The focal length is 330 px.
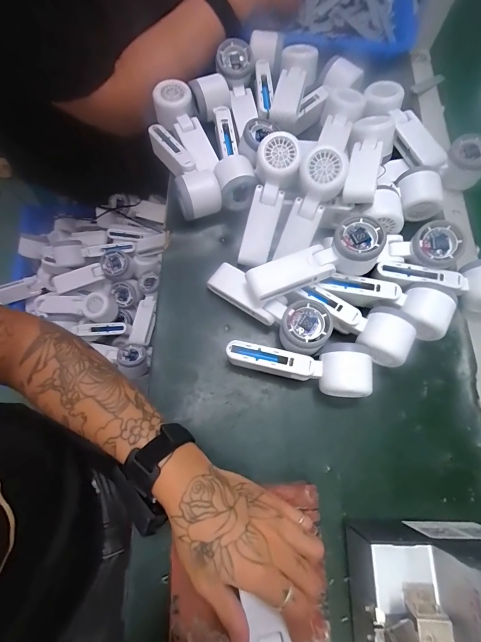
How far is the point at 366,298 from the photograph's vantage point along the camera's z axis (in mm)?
412

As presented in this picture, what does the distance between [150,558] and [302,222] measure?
420mm

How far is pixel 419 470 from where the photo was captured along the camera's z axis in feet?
1.257

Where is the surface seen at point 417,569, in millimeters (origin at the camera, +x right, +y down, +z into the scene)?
(149, 210, 282)

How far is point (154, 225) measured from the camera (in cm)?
75.5

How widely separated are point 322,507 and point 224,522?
5.56 inches

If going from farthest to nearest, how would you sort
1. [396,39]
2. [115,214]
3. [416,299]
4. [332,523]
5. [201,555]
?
1. [115,214]
2. [396,39]
3. [416,299]
4. [332,523]
5. [201,555]

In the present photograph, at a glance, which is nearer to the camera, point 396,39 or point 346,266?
point 346,266

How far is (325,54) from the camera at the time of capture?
535 millimetres

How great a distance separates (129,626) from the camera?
0.329 m

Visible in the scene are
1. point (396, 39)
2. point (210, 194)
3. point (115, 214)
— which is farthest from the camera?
point (115, 214)

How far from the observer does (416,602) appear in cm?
27.1

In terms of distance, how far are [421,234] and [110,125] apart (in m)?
0.535

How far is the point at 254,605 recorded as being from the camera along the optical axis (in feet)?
0.941

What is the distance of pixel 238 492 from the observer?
0.305m

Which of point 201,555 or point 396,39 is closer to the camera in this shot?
point 201,555

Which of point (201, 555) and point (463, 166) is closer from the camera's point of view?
point (201, 555)

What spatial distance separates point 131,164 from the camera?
0.720 m

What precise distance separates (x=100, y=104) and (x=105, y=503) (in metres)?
0.607

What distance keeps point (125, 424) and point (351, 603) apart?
291mm

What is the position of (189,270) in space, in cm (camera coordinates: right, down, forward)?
(-6.9, -6.8, 45.4)

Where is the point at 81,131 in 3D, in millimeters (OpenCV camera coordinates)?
(-287, -342, 604)

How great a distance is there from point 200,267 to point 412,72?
48.9 cm
